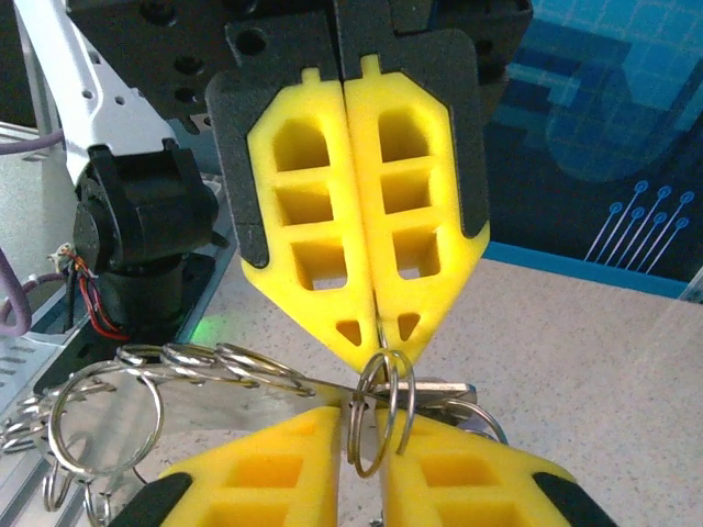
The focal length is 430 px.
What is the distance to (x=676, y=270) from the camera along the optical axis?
27.30 inches

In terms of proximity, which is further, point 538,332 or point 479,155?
point 538,332

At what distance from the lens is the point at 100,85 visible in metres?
0.274

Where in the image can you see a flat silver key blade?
[439,390]

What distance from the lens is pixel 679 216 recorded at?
2.109 ft

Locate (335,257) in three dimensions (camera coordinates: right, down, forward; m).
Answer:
(-0.004, -0.002, 0.091)

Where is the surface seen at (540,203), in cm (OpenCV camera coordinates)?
(28.1, -9.6, 64.0)

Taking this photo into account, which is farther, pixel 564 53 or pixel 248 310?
pixel 564 53

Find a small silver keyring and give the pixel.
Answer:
[379, 412]

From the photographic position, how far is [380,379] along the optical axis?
91 millimetres

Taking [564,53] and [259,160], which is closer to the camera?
[259,160]

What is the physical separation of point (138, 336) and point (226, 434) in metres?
0.113

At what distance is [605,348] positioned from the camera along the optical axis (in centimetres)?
49.3

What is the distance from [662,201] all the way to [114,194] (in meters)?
0.711

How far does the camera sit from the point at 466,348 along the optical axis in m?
0.438

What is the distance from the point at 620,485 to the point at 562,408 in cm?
7.4

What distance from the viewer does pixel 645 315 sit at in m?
0.576

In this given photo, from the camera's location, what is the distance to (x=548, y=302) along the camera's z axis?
0.548 metres

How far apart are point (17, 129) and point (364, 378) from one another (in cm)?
77.3
